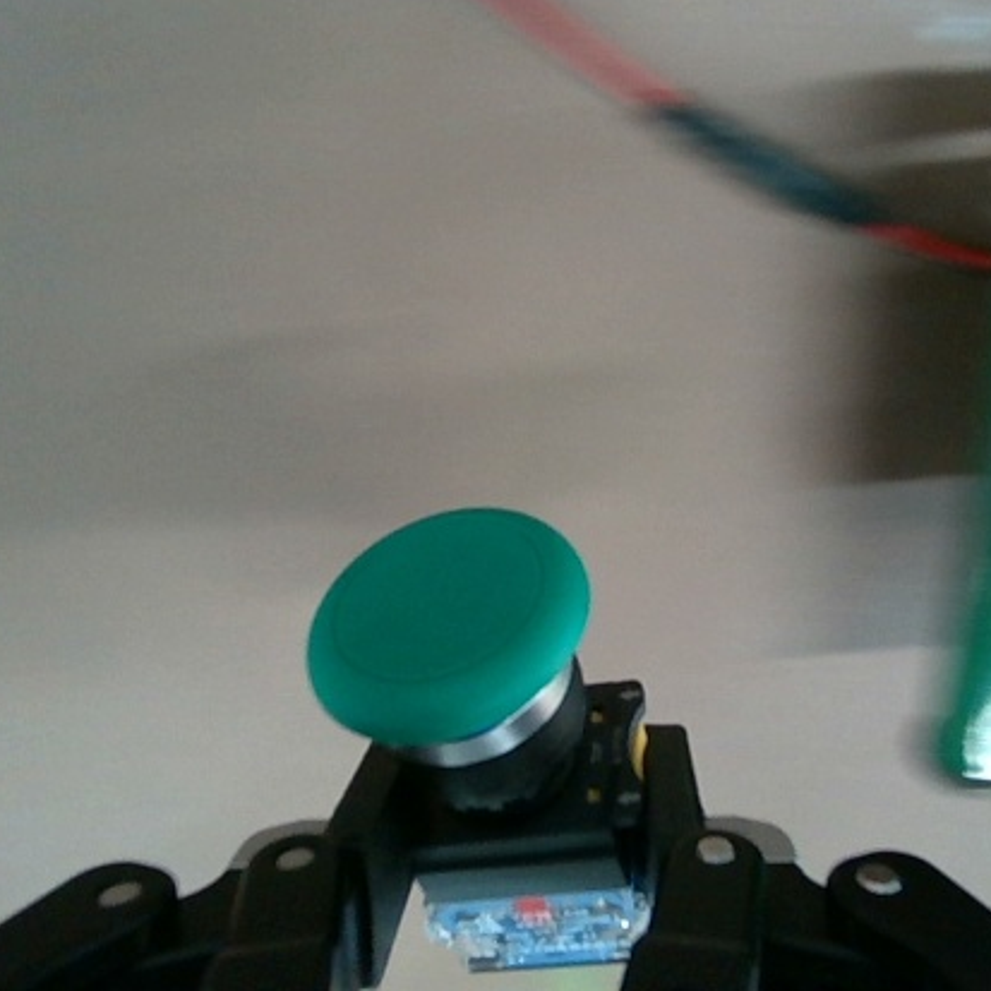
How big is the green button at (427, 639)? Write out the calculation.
Actual size ≈ 3.9 cm
Edges: (327, 707), (571, 544)
Apparent size = √((571 - 327)² + (707 - 544)²) = 293 px
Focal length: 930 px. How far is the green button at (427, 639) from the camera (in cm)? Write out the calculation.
Depth = focal length · actual size / apparent size = 930 · 3.9 / 293 = 12.4 cm
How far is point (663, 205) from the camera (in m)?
0.224
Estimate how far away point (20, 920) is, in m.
0.104
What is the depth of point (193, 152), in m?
0.211
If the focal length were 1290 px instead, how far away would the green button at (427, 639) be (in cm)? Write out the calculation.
Depth = focal length · actual size / apparent size = 1290 · 3.9 / 293 = 17.2 cm
